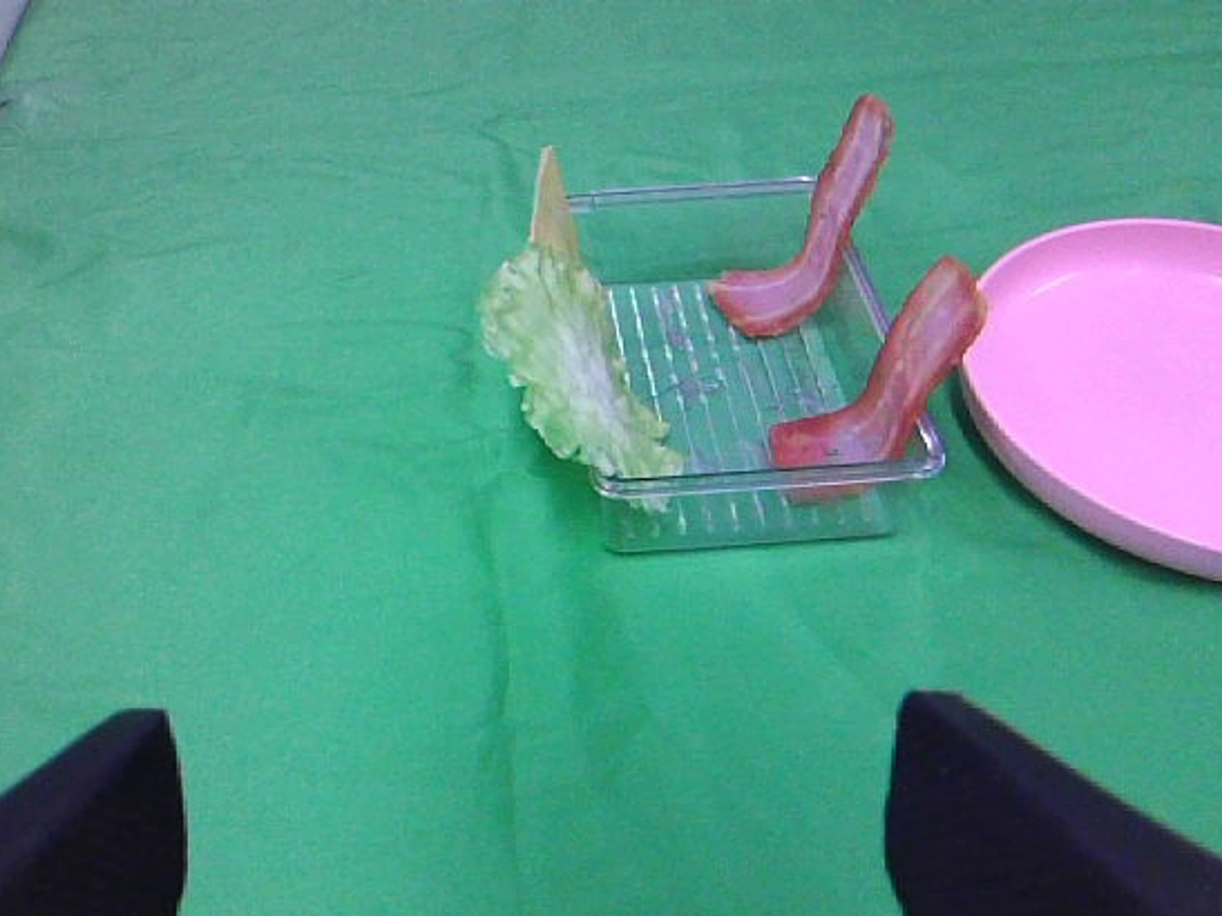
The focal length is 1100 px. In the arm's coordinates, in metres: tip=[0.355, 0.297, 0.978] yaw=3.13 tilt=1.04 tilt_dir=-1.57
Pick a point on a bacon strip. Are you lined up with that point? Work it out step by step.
Bacon strip: pixel (765, 302)
Where the gripper would land if lowered straight down: below the picture
Error right in the picture ≈ 0.115 m
Error up in the picture ≈ 0.356 m
Picture right, in the arm's axes = (cos(yaw), sin(yaw)) = (cos(3.13), sin(3.13)) = (-1.000, 0.012)
Picture up, in the arm's axes = (-sin(yaw), cos(yaw)) = (-0.012, -1.000)
Move = error right × picture right + error up × picture up = 0.115 × (-1.000, 0.012) + 0.356 × (-0.012, -1.000) = (-0.119, -0.355) m
Target = tip + move = (0.355, 0.297) + (-0.119, -0.355) = (0.236, -0.058) m
Distance to move = √((-0.119)² + (-0.355)²) = 0.374 m
Lined up (within 0.02 m)? 0.374 ≥ 0.02, so no
